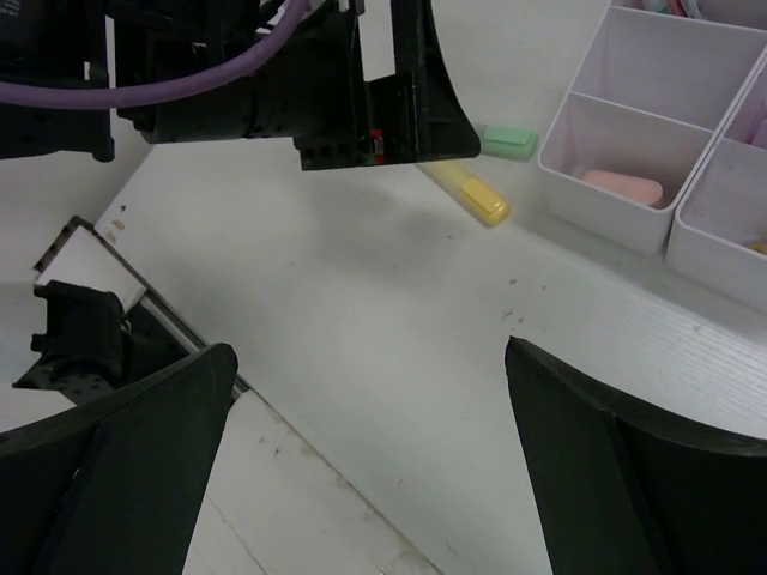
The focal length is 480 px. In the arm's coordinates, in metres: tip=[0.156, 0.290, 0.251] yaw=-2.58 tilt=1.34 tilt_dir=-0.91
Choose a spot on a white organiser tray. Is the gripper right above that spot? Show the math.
White organiser tray: at (662, 80)
Where the gripper would land: (504, 441)
Error right in the image: about 0.146 m
Error up in the image: about 0.219 m
Image right, in the arm's axes = (cos(yaw), sin(yaw)) = (cos(-2.58), sin(-2.58)) = (-0.846, -0.533)
Image up, in the arm's axes = (-sin(yaw), cos(yaw)) = (0.533, -0.846)
Move = error right * image right + error up * image up = 0.146 * (-0.846, -0.533) + 0.219 * (0.533, -0.846) = (-0.007, -0.263) m
Target = tip + move = (0.156, 0.290) + (-0.007, -0.263) = (0.149, 0.027) m
Distance to move = sqrt((-0.007)^2 + (-0.263)^2) = 0.263 m
Lined up (within 0.02 m)? 0.263 >= 0.02, so no
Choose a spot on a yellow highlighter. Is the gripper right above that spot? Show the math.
Yellow highlighter: at (477, 198)
Where the gripper would land: (504, 441)
Error right in the image: about 0.004 m
Error up in the image: about 0.196 m
Image right, in the arm's axes = (cos(yaw), sin(yaw)) = (cos(-2.58), sin(-2.58)) = (-0.846, -0.533)
Image up, in the arm's axes = (-sin(yaw), cos(yaw)) = (0.533, -0.846)
Move = error right * image right + error up * image up = 0.004 * (-0.846, -0.533) + 0.196 * (0.533, -0.846) = (0.101, -0.168) m
Target = tip + move = (0.156, 0.290) + (0.101, -0.168) = (0.257, 0.122) m
Distance to move = sqrt(0.101^2 + (-0.168)^2) = 0.196 m
Lined up (within 0.02 m)? 0.196 >= 0.02, so no
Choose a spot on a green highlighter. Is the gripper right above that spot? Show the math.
Green highlighter: at (501, 143)
Where the gripper would land: (504, 441)
Error right in the image: about 0.030 m
Error up in the image: about 0.246 m
Image right, in the arm's axes = (cos(yaw), sin(yaw)) = (cos(-2.58), sin(-2.58)) = (-0.846, -0.533)
Image up, in the arm's axes = (-sin(yaw), cos(yaw)) = (0.533, -0.846)
Move = error right * image right + error up * image up = 0.030 * (-0.846, -0.533) + 0.246 * (0.533, -0.846) = (0.106, -0.224) m
Target = tip + move = (0.156, 0.290) + (0.106, -0.224) = (0.262, 0.066) m
Distance to move = sqrt(0.106^2 + (-0.224)^2) = 0.248 m
Lined up (within 0.02 m)? 0.248 >= 0.02, so no
